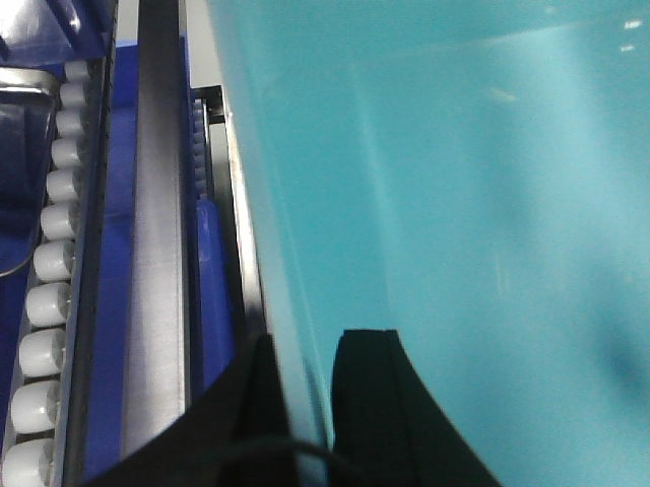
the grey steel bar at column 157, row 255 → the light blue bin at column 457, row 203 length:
20.5 cm.
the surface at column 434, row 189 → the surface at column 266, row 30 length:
12.1 cm.
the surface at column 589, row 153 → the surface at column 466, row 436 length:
12.8 cm.
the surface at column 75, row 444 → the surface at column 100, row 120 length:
27.0 cm.
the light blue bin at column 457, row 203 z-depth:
20.4 cm.
